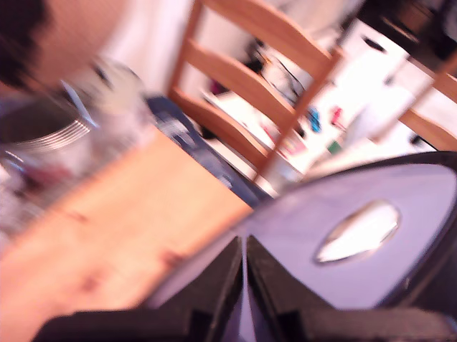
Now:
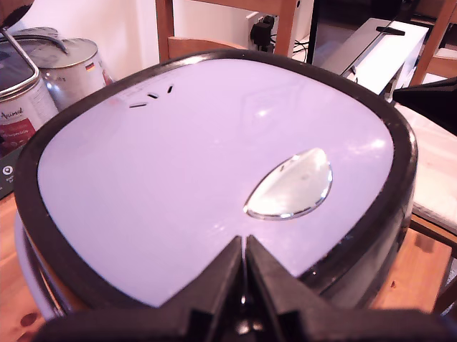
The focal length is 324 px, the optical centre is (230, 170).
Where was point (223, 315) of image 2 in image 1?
on the gripper
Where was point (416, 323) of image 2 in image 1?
on the gripper
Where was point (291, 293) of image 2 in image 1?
on the gripper
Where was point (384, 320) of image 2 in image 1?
on the gripper
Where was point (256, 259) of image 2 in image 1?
on the gripper
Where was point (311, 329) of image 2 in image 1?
on the gripper
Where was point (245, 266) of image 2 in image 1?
on the gripper
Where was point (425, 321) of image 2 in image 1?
on the gripper
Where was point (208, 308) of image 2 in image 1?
on the gripper
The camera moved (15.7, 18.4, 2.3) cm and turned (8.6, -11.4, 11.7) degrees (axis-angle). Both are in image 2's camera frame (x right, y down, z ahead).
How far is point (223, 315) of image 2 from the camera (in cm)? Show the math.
Same point in image 1: it moves with the camera, so can't triangulate
Depth ≈ 8.6 cm
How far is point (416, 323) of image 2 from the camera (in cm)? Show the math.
Same point in image 1: it moves with the camera, so can't triangulate
Depth ≈ 5.3 cm
